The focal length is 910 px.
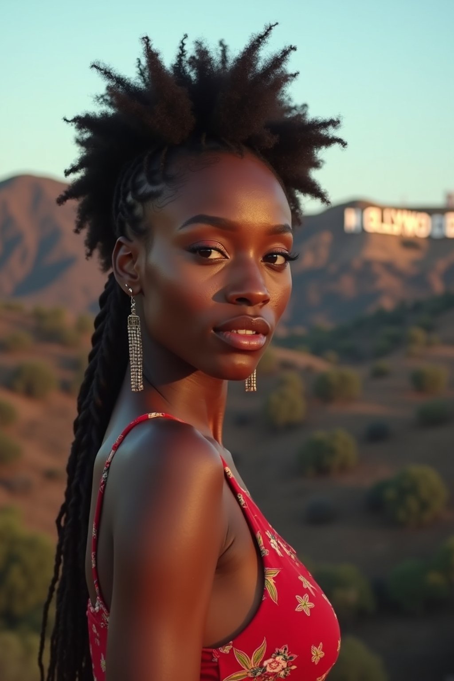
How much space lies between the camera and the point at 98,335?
2.65 meters

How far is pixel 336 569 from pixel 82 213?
17.2 metres

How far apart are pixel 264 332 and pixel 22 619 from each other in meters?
16.5

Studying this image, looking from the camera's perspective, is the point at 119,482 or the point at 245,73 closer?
the point at 119,482

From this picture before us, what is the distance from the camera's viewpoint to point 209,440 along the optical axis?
2.14m

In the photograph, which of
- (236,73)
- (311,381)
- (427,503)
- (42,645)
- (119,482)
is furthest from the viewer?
(311,381)

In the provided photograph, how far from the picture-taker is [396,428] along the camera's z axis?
27797mm

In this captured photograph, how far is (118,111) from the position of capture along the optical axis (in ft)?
7.55

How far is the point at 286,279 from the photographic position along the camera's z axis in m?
2.21

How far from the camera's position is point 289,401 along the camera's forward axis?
2955 centimetres

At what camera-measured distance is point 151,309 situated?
6.96ft

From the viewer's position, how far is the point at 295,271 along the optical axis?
77938mm

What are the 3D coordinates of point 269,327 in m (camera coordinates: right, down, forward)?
(0.10, -0.03, 2.10)

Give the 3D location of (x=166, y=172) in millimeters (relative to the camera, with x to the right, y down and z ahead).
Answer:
(-144, -398, 2146)

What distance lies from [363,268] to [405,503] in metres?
55.3

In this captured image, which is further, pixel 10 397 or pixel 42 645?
pixel 10 397

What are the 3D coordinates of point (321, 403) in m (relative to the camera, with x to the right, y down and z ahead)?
(3.27, 2.18, 31.44)

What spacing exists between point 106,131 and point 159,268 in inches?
19.7

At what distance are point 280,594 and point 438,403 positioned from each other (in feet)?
87.5

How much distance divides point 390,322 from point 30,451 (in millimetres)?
23857

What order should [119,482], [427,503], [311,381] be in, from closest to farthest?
[119,482] < [427,503] < [311,381]

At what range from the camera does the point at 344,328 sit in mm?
45750

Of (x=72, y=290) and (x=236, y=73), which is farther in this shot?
(x=72, y=290)
